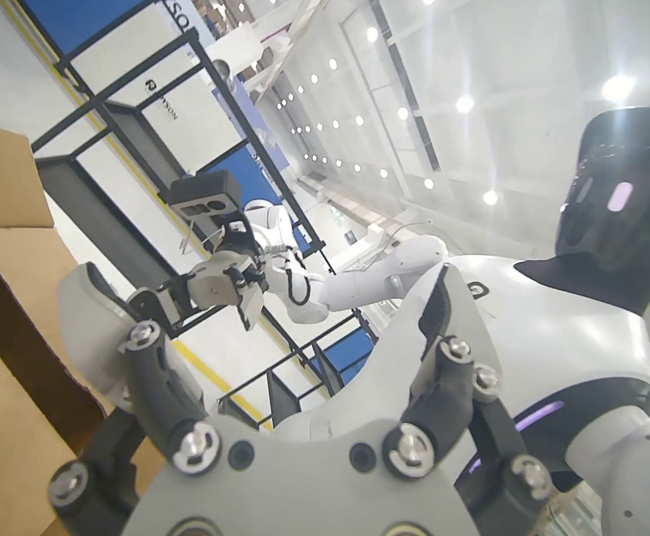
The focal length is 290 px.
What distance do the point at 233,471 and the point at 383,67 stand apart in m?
5.837

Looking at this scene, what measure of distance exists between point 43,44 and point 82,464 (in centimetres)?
379.1

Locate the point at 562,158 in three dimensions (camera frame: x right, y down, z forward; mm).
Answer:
(3239, -1494, 3887)

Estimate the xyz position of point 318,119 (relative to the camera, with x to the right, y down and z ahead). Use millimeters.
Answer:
(-141, -3355, 6264)

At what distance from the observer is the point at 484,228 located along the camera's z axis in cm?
548.6

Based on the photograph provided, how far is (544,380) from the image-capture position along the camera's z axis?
0.300 metres

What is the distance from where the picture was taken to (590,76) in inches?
123.35

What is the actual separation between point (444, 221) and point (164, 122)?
5.108 m

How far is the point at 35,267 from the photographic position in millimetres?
264

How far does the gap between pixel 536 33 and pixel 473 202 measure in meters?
2.641

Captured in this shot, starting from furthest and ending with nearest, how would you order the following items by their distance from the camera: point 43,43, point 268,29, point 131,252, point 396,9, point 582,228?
point 268,29 > point 396,9 > point 43,43 > point 131,252 > point 582,228

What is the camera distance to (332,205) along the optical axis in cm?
633.3

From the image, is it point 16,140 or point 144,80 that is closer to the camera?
point 16,140

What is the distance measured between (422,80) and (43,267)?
5.455 metres

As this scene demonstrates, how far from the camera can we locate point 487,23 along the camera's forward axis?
340.9 cm

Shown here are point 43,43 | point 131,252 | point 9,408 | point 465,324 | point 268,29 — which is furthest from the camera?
point 268,29

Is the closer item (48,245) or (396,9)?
(48,245)

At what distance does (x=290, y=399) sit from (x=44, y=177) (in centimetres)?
170.5

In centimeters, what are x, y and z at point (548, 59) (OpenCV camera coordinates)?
(270.3, -250.2, 328.4)

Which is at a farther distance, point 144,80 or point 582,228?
point 144,80

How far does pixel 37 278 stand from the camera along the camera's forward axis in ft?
0.850

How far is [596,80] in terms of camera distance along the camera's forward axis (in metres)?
3.130

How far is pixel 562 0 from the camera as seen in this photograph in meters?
2.830
